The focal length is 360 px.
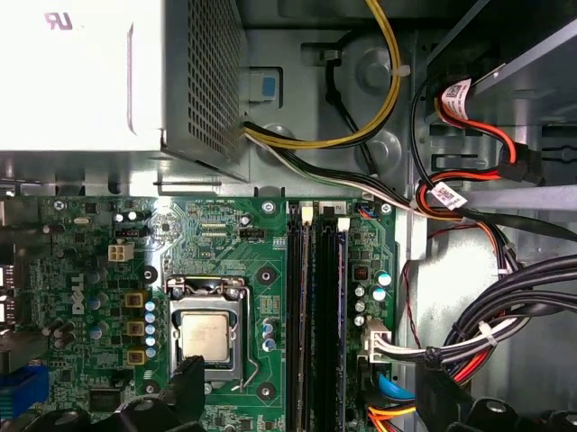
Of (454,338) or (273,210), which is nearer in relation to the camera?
(454,338)

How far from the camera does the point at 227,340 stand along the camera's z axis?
0.221 m

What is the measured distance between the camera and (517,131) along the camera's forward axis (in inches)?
8.79

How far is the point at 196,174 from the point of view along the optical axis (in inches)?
6.55

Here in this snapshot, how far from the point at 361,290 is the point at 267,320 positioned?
62 mm

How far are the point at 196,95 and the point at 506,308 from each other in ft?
0.548

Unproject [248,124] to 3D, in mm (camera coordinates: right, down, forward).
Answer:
(-23, -56, 208)

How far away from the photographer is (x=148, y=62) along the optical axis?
8.0cm

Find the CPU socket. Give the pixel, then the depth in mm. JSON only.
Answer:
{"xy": [206, 334], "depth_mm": 221}

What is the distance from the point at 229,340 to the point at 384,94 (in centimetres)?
18.4

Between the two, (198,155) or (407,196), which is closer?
(198,155)

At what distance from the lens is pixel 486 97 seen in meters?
0.163

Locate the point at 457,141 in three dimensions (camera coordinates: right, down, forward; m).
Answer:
(0.107, -0.050, 0.223)

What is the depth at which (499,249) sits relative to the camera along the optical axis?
186mm

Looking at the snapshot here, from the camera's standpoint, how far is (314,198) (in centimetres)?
22.4

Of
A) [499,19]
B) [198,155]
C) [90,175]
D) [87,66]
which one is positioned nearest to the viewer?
[87,66]

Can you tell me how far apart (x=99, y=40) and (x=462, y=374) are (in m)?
0.197

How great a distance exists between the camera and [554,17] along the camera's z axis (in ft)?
0.371
